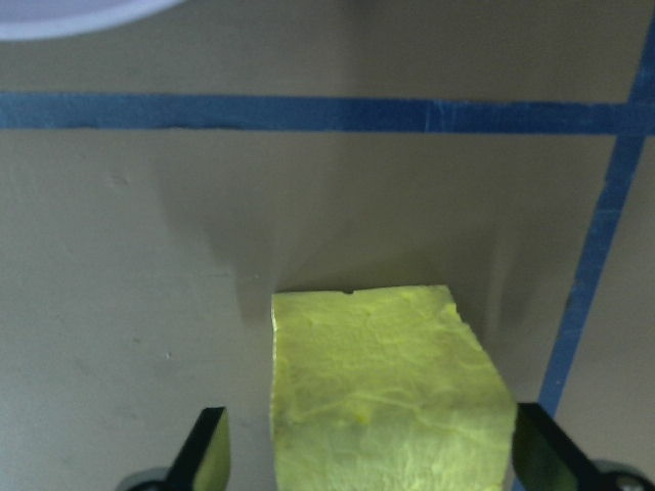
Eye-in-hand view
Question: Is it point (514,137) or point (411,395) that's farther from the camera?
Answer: point (514,137)

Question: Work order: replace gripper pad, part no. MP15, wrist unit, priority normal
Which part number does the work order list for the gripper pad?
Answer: MP15

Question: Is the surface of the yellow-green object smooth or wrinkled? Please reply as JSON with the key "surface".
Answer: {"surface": "wrinkled"}

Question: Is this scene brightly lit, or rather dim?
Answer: Rather dim

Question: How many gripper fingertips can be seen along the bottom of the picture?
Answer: Two

